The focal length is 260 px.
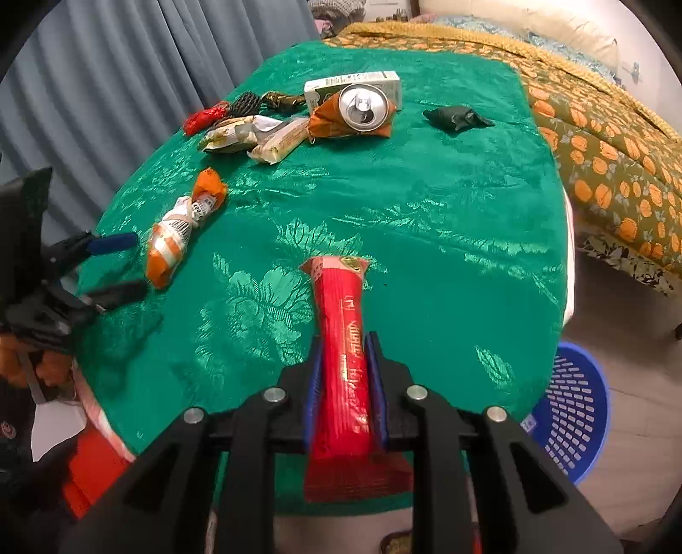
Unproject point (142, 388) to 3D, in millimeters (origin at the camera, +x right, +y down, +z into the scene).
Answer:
(-146, 79, 140)

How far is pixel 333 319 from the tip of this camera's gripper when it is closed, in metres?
0.026

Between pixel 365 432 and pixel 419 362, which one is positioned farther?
pixel 419 362

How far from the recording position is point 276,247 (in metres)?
0.181

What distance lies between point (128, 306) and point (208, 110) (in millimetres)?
379

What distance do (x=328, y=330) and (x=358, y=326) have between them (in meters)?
0.014

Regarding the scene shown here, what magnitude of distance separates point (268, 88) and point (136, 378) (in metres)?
0.575

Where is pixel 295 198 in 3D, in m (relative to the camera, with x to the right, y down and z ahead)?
(-0.037, -0.069, 0.207)

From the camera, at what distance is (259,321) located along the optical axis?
0.502 ft

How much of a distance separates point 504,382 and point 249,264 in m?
0.176

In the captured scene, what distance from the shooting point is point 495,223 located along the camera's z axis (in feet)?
0.520

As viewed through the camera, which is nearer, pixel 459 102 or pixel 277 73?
pixel 459 102

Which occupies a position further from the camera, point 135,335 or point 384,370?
point 135,335

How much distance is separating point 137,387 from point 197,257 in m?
0.118

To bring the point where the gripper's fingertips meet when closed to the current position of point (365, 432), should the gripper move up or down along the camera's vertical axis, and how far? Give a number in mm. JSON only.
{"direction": "down", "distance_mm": 18}

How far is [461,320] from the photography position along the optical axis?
13.1cm

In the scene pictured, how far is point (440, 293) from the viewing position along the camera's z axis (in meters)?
0.142

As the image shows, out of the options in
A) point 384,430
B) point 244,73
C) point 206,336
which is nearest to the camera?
point 384,430

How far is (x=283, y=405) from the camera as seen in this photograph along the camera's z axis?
0.072m

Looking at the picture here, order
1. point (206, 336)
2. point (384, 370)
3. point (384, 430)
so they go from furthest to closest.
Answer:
point (206, 336) > point (384, 370) > point (384, 430)

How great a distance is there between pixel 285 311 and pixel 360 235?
70 mm

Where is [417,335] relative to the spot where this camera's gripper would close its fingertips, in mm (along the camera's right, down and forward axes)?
(40, -8, 3)

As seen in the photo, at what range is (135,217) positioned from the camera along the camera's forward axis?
267 millimetres

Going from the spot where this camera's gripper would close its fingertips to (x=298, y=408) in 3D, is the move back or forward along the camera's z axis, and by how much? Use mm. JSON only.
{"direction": "back", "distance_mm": 56}

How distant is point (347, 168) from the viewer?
0.722ft

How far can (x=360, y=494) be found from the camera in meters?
0.070

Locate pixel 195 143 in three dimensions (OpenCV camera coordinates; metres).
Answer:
(-0.243, -0.233, 0.347)
